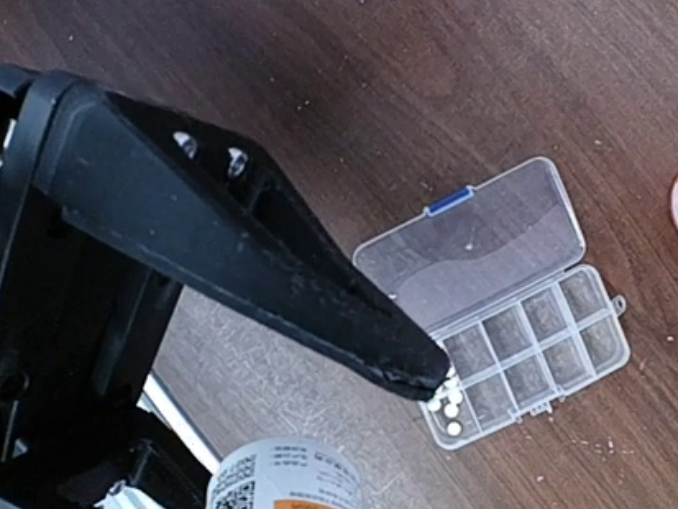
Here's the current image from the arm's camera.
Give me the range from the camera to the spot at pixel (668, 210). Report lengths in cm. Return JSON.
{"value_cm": 31.1}
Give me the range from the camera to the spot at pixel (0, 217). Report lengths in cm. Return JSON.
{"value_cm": 9.4}
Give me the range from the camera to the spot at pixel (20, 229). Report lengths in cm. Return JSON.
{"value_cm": 9.4}
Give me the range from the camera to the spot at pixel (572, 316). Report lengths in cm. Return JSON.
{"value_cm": 30.5}
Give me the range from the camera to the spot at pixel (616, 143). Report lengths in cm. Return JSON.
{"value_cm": 31.7}
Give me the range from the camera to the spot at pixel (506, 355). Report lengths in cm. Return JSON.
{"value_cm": 31.3}
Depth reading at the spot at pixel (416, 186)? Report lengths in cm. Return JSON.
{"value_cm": 33.5}
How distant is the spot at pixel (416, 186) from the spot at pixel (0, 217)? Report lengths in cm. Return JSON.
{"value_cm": 26.8}
